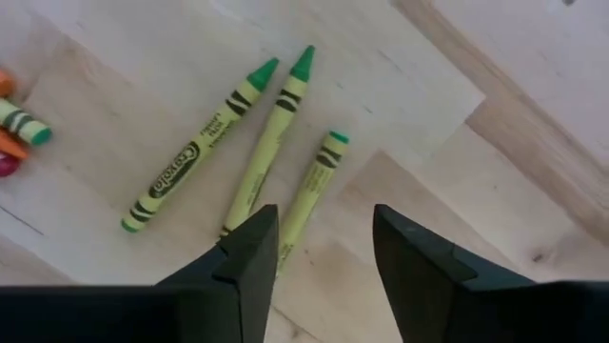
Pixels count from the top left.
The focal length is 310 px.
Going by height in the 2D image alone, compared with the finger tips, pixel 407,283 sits lower.
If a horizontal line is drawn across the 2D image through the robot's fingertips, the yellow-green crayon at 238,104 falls above it.
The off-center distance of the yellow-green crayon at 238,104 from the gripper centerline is 35 millimeters to the left.
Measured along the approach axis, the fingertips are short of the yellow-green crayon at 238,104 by 22 millimeters.
